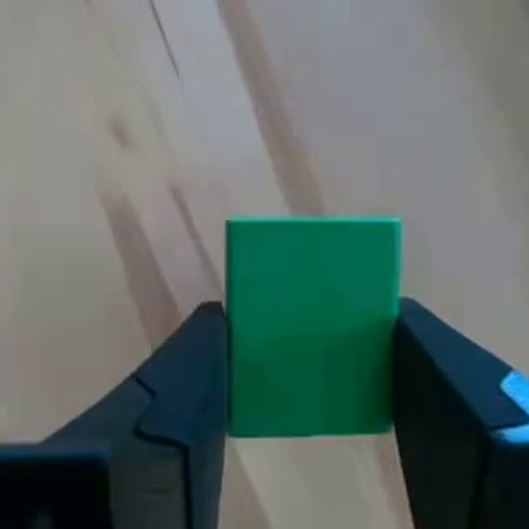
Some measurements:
Planning a pinch grasp: is the green block at 313,265 narrower than the 1.3 centimetres finger gap? Yes or no?
Answer:
No
